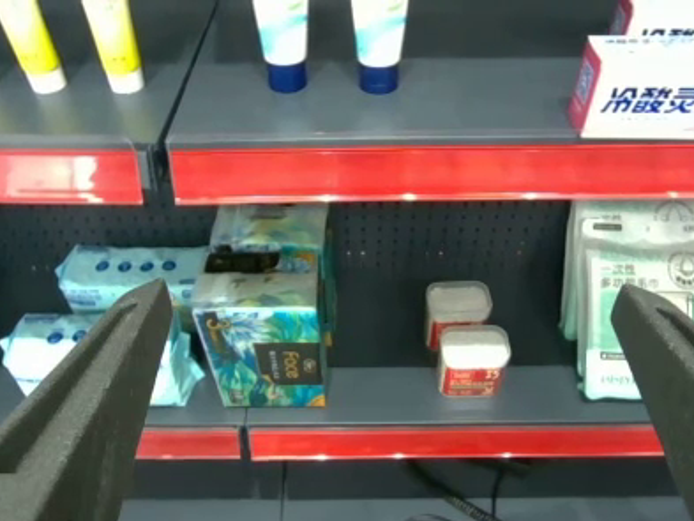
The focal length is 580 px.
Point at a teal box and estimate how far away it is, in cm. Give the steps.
Location: (256, 317)
Edge pixels: (204, 341), (321, 338)
Apparent span = sqrt((321 - 204)^2 + (341 - 338)^2) = 117 px
Actual span ≈ 12.7 cm
Depth = focal length * actual span / apparent span = 580 * 12.7 / 117 = 63.0 cm
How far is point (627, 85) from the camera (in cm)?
40.2
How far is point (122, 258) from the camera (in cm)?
76.9
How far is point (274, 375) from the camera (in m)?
0.671
